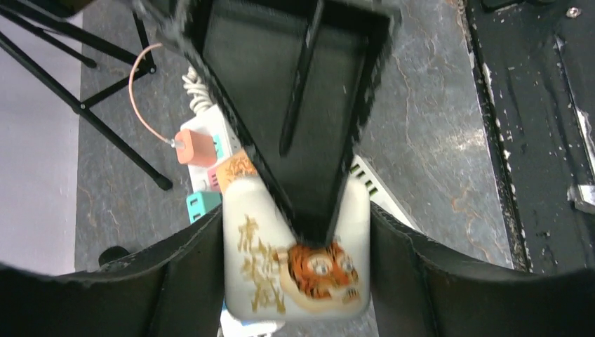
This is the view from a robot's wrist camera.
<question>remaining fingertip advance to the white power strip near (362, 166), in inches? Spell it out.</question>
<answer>five inches</answer>
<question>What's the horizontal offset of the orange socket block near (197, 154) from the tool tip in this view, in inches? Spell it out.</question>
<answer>five inches left</answer>
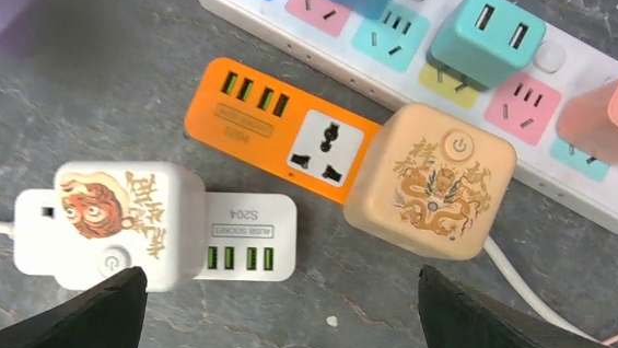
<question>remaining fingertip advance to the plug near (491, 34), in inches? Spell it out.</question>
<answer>five inches</answer>
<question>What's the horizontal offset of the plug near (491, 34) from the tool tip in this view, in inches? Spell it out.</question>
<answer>four inches right</answer>
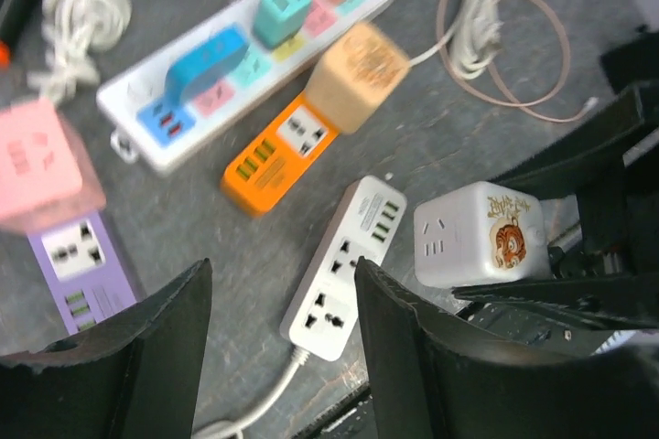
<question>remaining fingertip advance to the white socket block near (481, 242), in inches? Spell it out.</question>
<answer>two inches</answer>
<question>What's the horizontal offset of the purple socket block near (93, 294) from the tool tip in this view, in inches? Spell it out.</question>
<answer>five inches left</answer>
